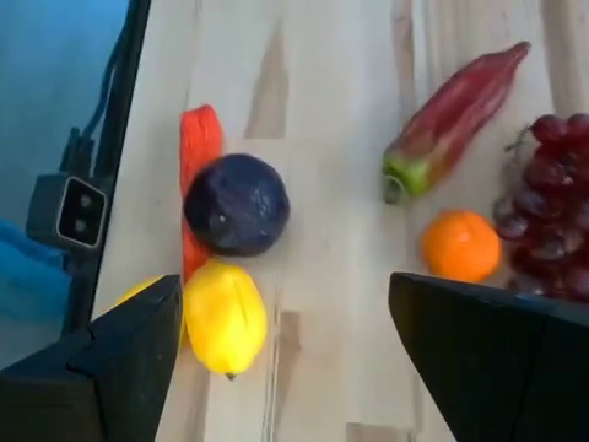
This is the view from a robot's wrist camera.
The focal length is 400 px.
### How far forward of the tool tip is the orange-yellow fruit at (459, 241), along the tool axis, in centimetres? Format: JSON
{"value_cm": 11.4}

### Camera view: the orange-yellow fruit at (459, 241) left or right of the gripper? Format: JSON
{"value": "right"}

